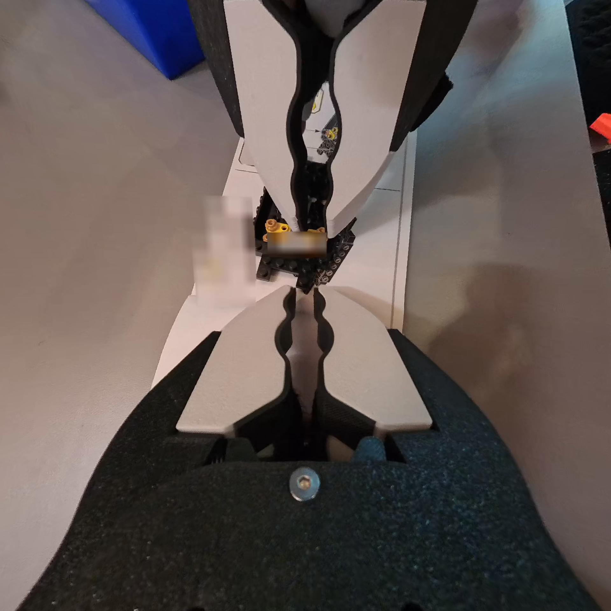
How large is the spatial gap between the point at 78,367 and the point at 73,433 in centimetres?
3.5

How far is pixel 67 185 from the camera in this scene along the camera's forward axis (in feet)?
0.60

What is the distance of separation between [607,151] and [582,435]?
10.80 inches

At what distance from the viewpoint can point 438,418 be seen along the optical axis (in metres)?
0.07

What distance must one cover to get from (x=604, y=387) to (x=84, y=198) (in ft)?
1.12

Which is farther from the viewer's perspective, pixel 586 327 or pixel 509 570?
pixel 586 327

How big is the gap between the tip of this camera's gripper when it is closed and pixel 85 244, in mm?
150

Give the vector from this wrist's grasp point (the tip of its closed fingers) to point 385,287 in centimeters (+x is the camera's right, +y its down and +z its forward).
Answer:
(4.9, -0.3, 1.3)

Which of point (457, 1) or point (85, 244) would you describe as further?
point (85, 244)

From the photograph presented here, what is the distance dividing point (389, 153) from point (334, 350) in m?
0.08

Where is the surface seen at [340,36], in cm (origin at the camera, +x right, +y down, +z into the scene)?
(1.2, -8.9, 8.5)

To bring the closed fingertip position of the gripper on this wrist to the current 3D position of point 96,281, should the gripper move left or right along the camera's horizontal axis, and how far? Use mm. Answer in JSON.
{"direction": "left", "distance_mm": 131}

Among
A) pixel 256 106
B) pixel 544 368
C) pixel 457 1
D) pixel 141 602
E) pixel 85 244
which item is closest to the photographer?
pixel 141 602

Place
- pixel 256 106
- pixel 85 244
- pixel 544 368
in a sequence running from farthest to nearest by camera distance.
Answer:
pixel 85 244
pixel 544 368
pixel 256 106

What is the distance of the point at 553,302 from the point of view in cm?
15.4

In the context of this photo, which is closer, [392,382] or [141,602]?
[141,602]

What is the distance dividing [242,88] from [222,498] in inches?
5.27

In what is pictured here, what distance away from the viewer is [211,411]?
0.07 metres

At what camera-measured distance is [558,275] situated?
0.519 feet

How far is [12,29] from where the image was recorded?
23.0 cm

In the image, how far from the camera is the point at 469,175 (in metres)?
0.18

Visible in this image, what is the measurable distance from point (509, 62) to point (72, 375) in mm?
389

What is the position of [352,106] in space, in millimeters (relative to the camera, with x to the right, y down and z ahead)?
(18, -76, 97)

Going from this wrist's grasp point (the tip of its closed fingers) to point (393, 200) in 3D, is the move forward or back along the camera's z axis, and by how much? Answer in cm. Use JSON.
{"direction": "forward", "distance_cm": 3.0}

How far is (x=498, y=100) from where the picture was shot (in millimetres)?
199

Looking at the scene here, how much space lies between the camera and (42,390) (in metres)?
0.14

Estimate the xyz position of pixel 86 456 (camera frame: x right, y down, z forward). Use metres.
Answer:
(-0.114, 0.078, 0.133)
